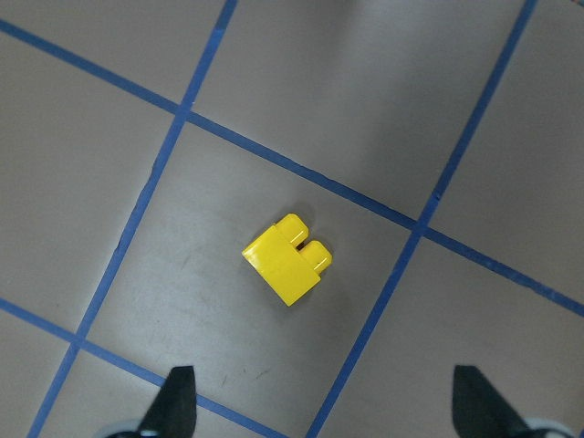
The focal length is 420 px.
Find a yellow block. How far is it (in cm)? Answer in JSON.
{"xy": [290, 269], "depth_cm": 36.4}
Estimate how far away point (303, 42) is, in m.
0.380
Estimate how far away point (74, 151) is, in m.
0.385
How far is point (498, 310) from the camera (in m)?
0.401
